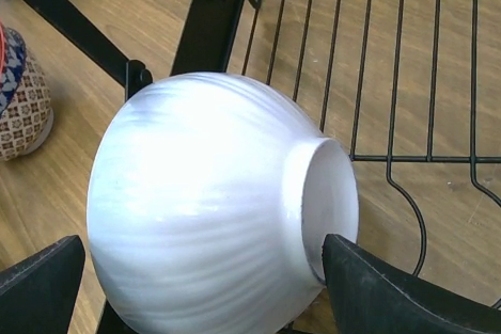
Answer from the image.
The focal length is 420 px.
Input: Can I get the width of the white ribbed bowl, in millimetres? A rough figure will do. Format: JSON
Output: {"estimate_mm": 91}
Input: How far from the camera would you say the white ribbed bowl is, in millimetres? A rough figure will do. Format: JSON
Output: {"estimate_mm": 121}
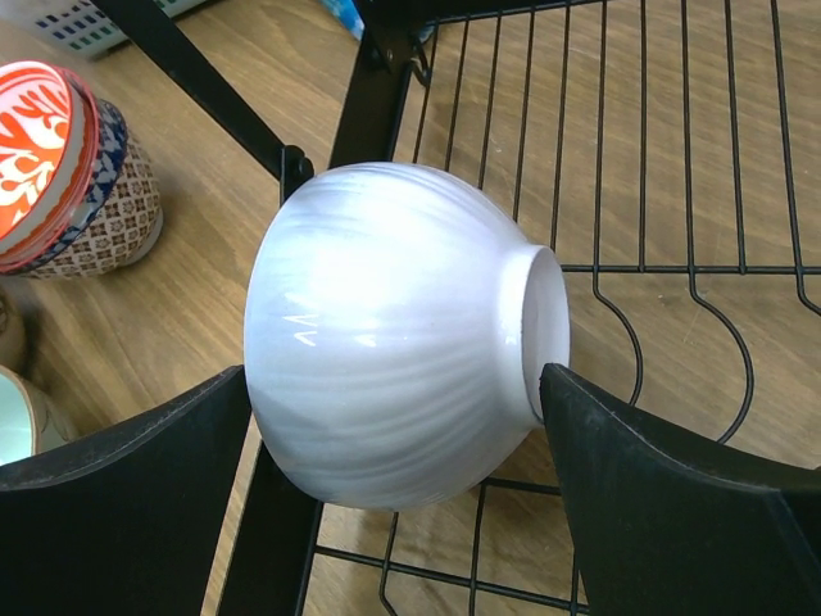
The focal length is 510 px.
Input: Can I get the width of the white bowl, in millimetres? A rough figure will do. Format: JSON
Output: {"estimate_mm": 97}
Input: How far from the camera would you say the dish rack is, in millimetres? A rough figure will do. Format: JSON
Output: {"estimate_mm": 230}
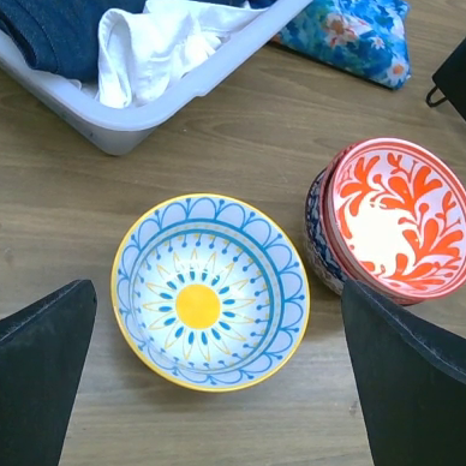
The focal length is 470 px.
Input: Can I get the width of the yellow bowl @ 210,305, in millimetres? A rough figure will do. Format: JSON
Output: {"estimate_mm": 120}
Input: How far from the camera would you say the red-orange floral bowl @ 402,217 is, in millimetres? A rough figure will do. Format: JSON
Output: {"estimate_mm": 358}
